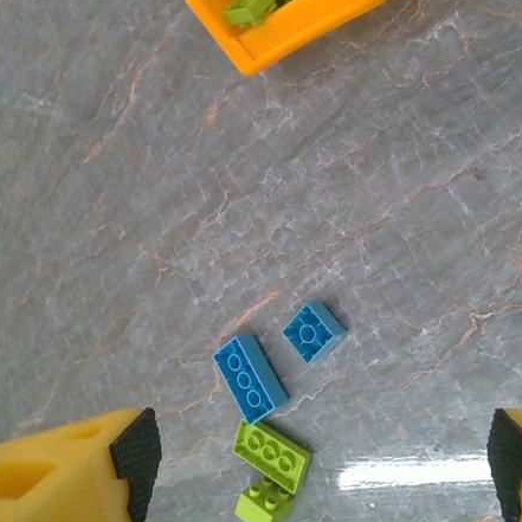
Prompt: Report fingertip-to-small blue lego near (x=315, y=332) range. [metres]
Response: 0.236 metres

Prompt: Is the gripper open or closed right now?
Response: It's open

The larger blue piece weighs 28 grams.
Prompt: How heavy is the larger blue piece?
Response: The larger blue piece weighs 28 grams.

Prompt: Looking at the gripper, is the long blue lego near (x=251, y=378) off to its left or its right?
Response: left

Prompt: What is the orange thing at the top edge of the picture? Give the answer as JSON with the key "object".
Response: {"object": "tray or bin"}

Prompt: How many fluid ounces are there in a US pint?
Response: There are 16 US fluid ounces in a US pint.

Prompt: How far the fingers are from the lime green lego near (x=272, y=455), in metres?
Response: 0.301 metres

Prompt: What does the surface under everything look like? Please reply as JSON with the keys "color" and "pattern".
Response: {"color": "grey", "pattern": "marble-like veins"}

